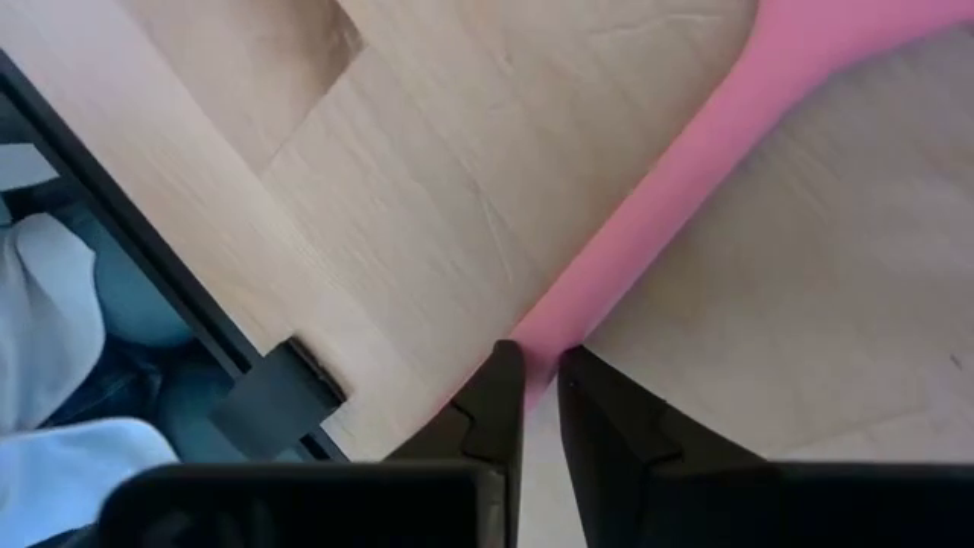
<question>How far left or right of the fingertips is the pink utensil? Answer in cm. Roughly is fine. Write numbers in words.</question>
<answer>Four centimetres right</answer>
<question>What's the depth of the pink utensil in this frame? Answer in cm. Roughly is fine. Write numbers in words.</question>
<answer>Seven centimetres</answer>
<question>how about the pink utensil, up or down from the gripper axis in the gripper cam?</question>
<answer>Up</answer>
